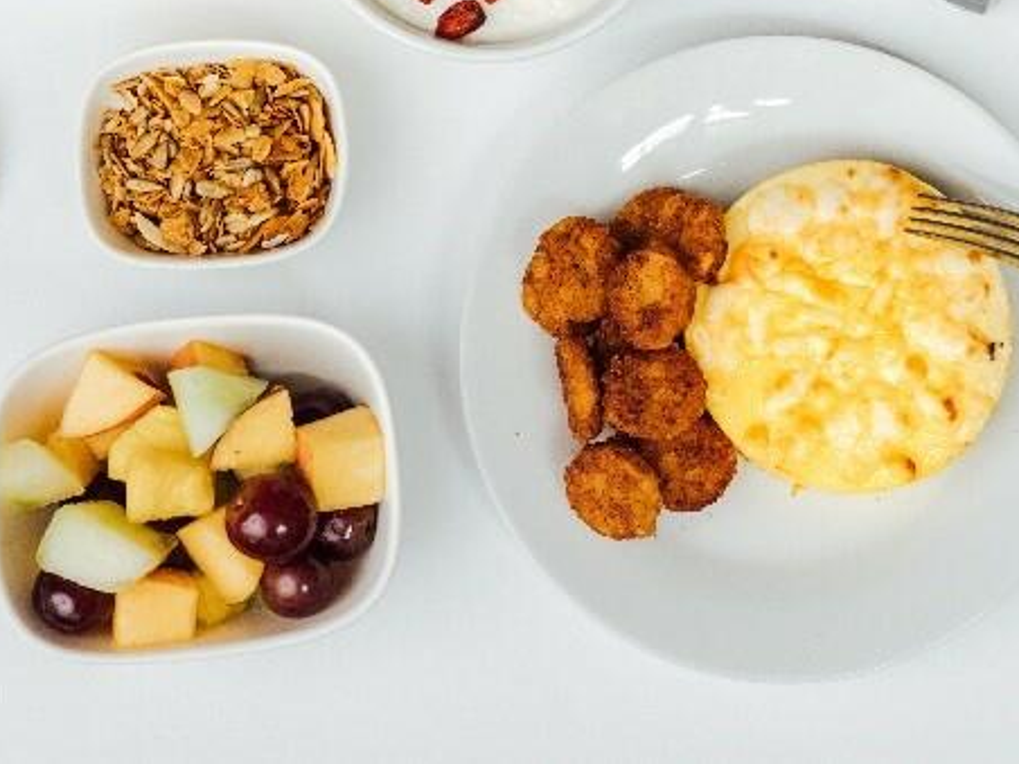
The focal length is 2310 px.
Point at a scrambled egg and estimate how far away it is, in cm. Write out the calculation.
Position in the image: (848, 332)
Endpoints: (774, 176), (918, 478)
Apparent size = sqrt((918 - 774)^2 + (478 - 176)^2) = 335 px
Physical size: about 11.3 cm
Depth = focal length * physical size / apparent size = 2310 * 11.3 / 335 = 77.9 cm
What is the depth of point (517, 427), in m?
0.786
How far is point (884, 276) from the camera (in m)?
0.780
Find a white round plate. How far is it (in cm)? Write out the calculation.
Position in the image: (765, 530)
Endpoints: (675, 57), (873, 665)
Apparent size = sqrt((873 - 675)^2 + (665 - 57)^2) = 639 px
Physical size: about 22.0 cm
Depth = focal length * physical size / apparent size = 2310 * 22.0 / 639 = 79.5 cm
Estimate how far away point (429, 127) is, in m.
0.808
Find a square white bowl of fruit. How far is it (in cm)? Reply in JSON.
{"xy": [192, 487], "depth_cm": 75.2}
